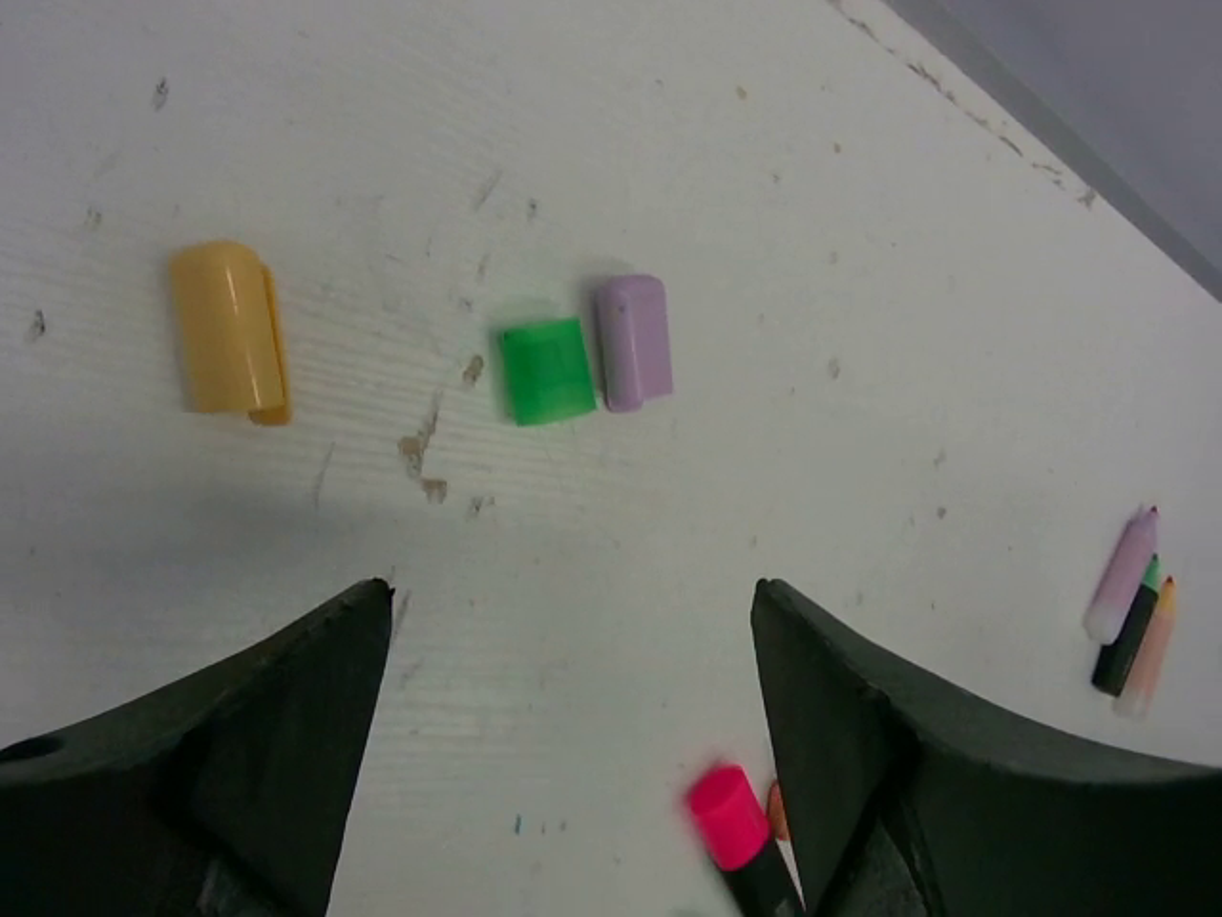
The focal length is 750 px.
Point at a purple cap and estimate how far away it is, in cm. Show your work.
Pixel: (631, 304)
Edges: (628, 275), (639, 405)
Size in the image = √((639 - 628)² + (405 - 275)²) = 130 px
Actual size ≈ 4.1 cm
Distance from the camera = focal length · actual size / size in the image = 750 · 4.1 / 130 = 23.7 cm
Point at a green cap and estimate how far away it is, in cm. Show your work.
Pixel: (548, 381)
Edges: (537, 323), (557, 420)
Size in the image = √((557 - 537)² + (420 - 323)²) = 99 px
Actual size ≈ 3.0 cm
Distance from the camera = focal length · actual size / size in the image = 750 · 3.0 / 99 = 22.7 cm
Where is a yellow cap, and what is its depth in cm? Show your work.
Pixel: (222, 285)
Edges: (216, 241), (240, 409)
Size in the image = √((240 - 216)² + (409 - 241)²) = 170 px
Actual size ≈ 3.9 cm
Distance from the camera = focal length · actual size / size in the image = 750 · 3.9 / 170 = 17.2 cm
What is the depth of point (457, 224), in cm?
22.1
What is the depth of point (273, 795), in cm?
9.4
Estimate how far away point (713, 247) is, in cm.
27.6
